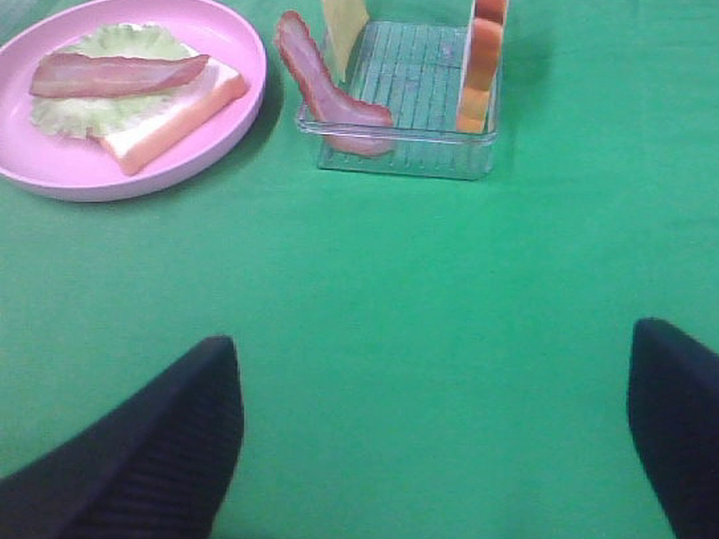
forward distance from the jaw tips along the gripper's axis to the strip at 63,76 - 37.3 centimetres
gripper lateral delta to the strip at 63,76 - left: 24.5 centimetres
